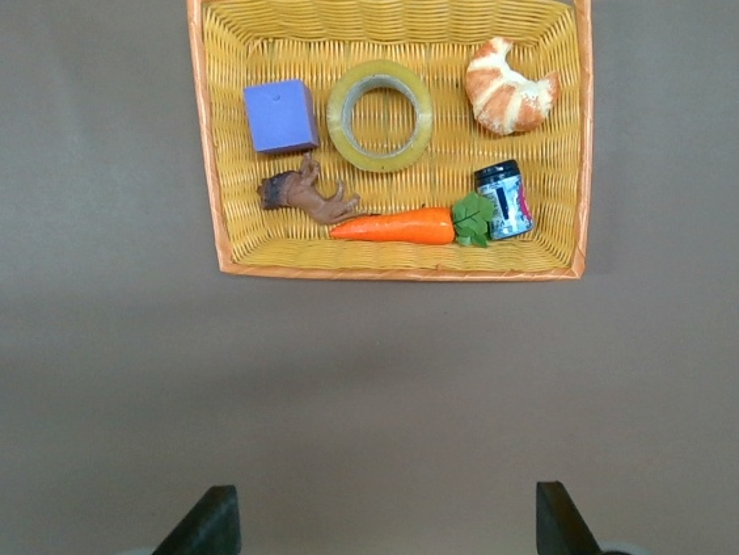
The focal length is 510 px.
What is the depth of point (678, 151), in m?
0.567
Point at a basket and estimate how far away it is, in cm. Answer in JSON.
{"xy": [252, 36], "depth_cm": 53.8}
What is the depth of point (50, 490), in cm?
66.9
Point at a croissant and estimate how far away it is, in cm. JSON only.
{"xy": [511, 104], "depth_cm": 51.5}
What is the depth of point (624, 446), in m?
0.640
